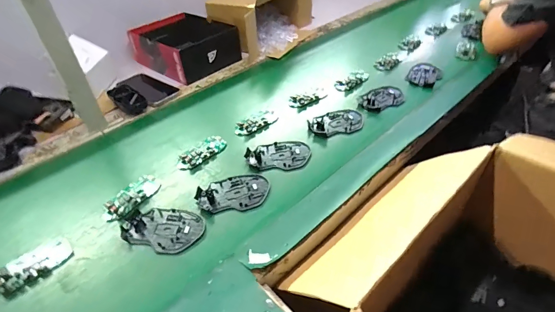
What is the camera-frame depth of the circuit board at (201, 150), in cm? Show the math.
Opposite edges: (177, 167), (223, 139)
Actual size parallel to the image plane: about 10.0 cm
Size in pixels = sqrt((223 - 177)^2 + (167 - 139)^2) = 54 px
Focal length: about 340 px
Depth = focal length * actual size / size in pixels = 340 * 10.0 / 54 = 63.0 cm
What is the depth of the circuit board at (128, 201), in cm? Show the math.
Opposite edges: (104, 219), (155, 178)
Actual size parallel to the image plane: about 10.6 cm
Size in pixels = sqrt((155 - 104)^2 + (219 - 178)^2) = 65 px
Depth = focal length * actual size / size in pixels = 340 * 10.6 / 65 = 55.4 cm
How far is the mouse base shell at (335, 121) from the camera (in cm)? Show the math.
Opposite edges: (308, 127), (363, 118)
Actual size parallel to the image plane: about 11.3 cm
Size in pixels = sqrt((363 - 308)^2 + (127 - 118)^2) = 56 px
Depth = focal length * actual size / size in pixels = 340 * 11.3 / 56 = 68.6 cm
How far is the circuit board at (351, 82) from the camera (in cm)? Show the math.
Opposite edges: (336, 90), (367, 72)
Actual size parallel to the image plane: about 8.4 cm
Size in pixels = sqrt((367 - 336)^2 + (90 - 72)^2) = 36 px
Depth = focal length * actual size / size in pixels = 340 * 8.4 / 36 = 79.3 cm
